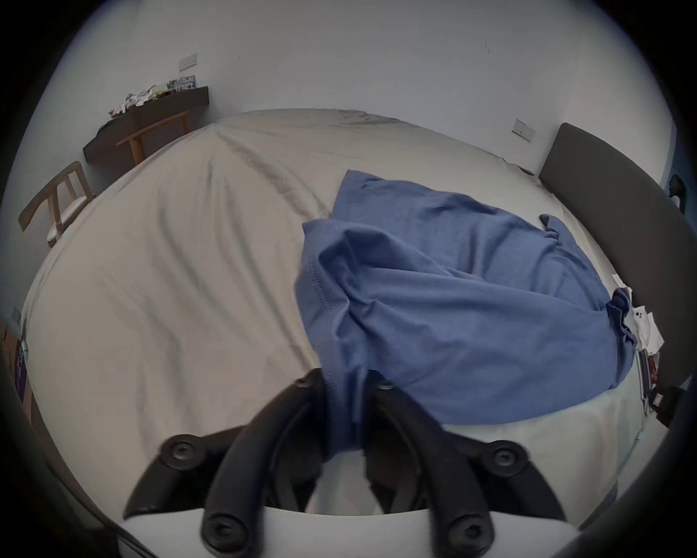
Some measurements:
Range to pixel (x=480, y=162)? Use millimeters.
609 mm
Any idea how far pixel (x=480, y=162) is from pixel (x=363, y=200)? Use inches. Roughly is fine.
28 in
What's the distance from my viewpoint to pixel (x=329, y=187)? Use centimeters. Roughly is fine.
27 cm
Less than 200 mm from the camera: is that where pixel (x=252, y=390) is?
yes
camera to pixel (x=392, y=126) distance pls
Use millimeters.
731 mm
